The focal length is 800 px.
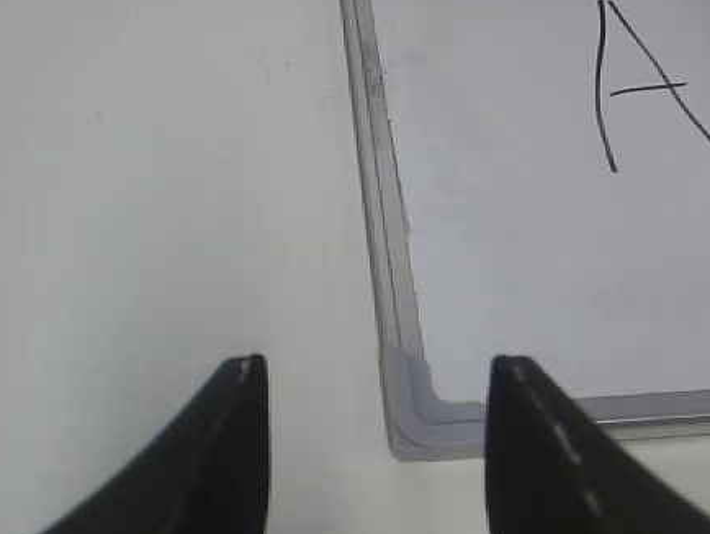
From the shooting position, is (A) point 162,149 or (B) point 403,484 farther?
(A) point 162,149

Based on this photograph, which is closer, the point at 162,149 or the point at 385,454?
the point at 385,454

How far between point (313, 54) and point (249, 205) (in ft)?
0.402

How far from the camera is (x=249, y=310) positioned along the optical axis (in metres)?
0.390

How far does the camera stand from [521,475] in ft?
0.329

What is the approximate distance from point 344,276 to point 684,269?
0.168m

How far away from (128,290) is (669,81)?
0.333 meters

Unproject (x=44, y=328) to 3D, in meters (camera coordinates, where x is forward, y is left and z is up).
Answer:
(0.383, 0.146, -0.029)

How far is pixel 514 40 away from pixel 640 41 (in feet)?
0.256

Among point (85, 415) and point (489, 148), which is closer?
point (85, 415)

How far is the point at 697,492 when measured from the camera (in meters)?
0.347

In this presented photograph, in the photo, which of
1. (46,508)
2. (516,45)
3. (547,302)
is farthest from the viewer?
(516,45)

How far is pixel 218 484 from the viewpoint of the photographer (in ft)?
0.292

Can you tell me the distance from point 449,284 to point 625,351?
0.282 ft

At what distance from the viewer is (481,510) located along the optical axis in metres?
0.341

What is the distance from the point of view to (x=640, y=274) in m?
0.401

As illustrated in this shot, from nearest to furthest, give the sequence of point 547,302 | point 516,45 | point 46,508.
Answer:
1. point 46,508
2. point 547,302
3. point 516,45

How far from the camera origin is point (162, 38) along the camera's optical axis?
498 mm

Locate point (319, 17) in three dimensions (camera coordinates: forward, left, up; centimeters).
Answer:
(51.2, 2.3, 16.2)

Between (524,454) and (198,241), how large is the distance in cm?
33.1

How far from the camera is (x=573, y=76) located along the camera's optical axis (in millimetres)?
479

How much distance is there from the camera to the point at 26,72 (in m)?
0.478

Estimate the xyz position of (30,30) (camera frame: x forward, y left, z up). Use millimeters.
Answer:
(499, 205, 149)
